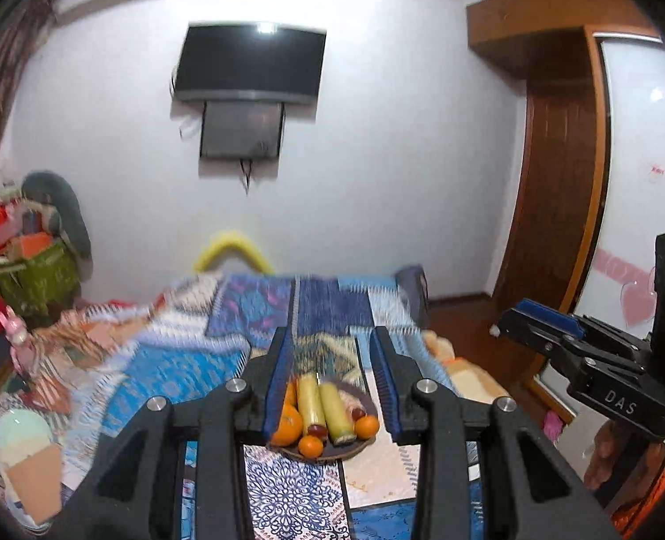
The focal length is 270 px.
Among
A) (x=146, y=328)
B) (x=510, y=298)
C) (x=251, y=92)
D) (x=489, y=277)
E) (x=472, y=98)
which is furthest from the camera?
(x=489, y=277)

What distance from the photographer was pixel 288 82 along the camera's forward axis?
108.0 cm

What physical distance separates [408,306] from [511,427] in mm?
933

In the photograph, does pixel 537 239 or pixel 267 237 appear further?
pixel 537 239

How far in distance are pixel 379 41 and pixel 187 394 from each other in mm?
1797

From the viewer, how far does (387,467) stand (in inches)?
12.27

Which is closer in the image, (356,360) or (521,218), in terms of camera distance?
(356,360)

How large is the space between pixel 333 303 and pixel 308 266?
869mm

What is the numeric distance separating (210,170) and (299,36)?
2.742ft

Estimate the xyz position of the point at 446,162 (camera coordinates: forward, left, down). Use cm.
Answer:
(158.2, -75.5, -70.5)

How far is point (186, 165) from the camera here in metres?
1.144

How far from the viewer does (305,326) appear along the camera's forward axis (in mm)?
641

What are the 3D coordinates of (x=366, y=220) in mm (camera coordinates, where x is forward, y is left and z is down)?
(1562, -196, -288)

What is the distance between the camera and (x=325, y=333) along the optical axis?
0.616m

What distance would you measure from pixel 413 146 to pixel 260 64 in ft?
3.249

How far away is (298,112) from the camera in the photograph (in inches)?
47.87

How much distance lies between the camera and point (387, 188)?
5.001 ft

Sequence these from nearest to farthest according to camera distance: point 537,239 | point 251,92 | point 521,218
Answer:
point 251,92
point 537,239
point 521,218

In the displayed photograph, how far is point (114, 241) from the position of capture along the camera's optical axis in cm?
113.0

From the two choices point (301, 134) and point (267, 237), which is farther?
point (267, 237)

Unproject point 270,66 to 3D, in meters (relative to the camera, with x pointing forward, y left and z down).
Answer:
(1.016, 0.300, -0.982)

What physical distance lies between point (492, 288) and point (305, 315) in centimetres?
208.8

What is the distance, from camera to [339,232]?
153.7 centimetres
